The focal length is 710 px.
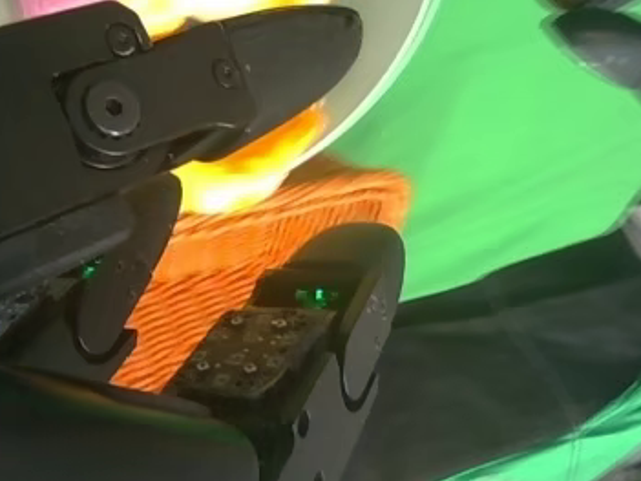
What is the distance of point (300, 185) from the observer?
0.370 meters

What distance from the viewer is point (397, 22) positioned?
0.999 ft

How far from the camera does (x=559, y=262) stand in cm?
127.8

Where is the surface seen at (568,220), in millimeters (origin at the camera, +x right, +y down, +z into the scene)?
(251, -20, 738)

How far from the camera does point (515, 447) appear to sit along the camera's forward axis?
1.066 meters

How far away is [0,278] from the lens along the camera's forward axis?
7.3cm

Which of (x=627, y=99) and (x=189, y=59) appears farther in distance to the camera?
(x=627, y=99)

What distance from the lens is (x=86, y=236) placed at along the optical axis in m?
0.079

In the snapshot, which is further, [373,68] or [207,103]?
[373,68]

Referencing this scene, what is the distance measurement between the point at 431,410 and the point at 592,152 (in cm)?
53.3

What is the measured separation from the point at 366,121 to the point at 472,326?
74.4cm

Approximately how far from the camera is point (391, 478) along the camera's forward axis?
0.991 metres

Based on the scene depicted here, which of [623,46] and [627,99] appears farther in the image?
[627,99]

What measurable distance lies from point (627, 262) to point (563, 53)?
2.911 feet

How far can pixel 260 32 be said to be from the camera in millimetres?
94

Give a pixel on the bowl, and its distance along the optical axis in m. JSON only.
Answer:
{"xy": [411, 4], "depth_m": 0.298}

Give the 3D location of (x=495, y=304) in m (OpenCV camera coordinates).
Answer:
(0.290, 0.108, 1.198)

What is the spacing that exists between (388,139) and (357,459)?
0.616 meters
